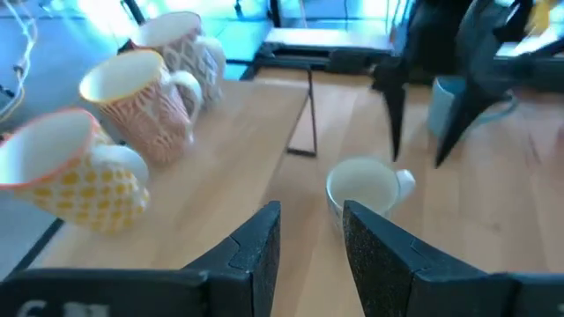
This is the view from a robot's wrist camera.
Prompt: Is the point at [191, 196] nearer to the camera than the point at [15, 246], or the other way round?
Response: the point at [191, 196]

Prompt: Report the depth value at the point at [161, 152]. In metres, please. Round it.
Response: 0.32m

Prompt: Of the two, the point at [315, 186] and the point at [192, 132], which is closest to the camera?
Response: the point at [192, 132]

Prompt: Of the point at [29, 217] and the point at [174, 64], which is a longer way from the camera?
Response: the point at [29, 217]

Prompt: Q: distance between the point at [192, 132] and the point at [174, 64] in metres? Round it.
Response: 0.09m

